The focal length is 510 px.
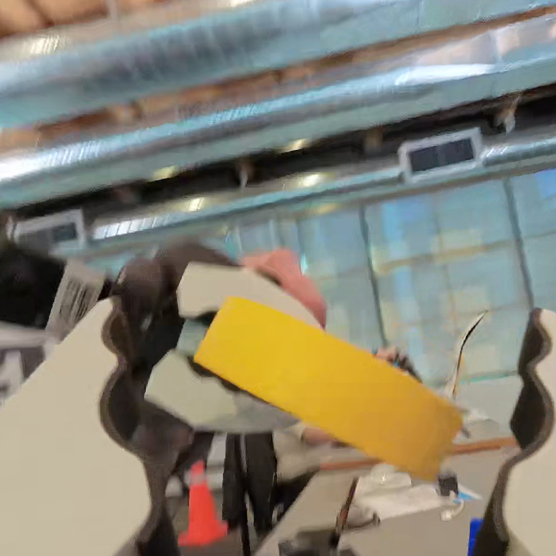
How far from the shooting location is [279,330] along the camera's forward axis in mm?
149

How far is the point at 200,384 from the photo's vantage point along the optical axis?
0.785ft

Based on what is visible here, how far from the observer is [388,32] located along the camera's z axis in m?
2.94

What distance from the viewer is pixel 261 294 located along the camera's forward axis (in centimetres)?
23.4

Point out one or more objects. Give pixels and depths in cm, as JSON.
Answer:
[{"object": "tape roll", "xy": [328, 383], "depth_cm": 14.1}]

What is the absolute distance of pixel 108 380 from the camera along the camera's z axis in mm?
99

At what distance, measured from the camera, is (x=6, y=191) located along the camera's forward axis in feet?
12.88

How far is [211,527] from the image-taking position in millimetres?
3535
